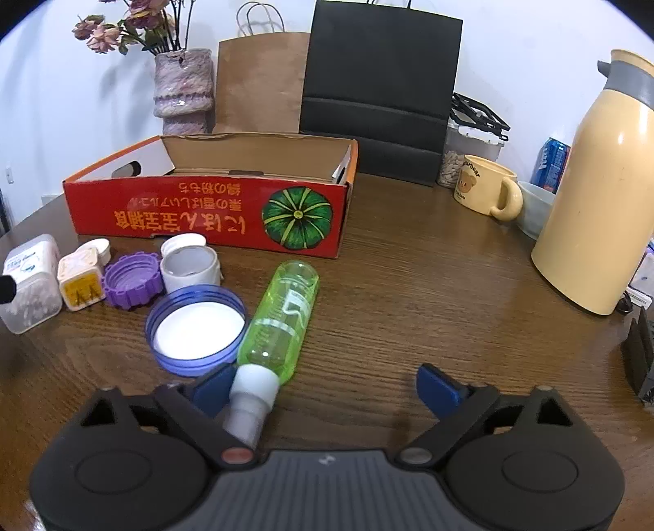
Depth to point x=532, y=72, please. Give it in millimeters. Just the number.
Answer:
394
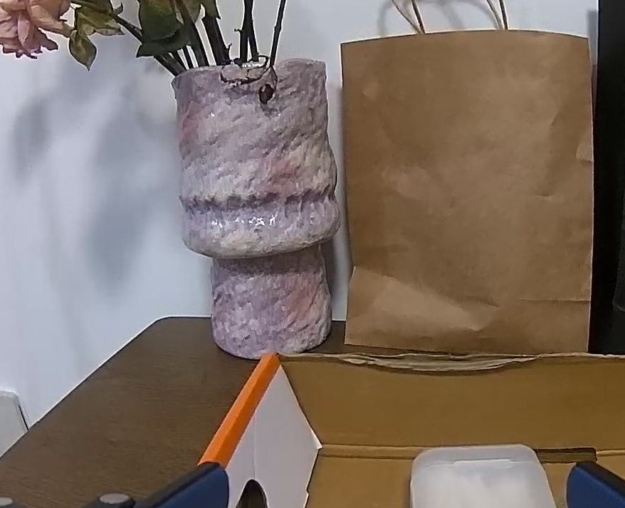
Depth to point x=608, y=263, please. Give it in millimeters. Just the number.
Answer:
363
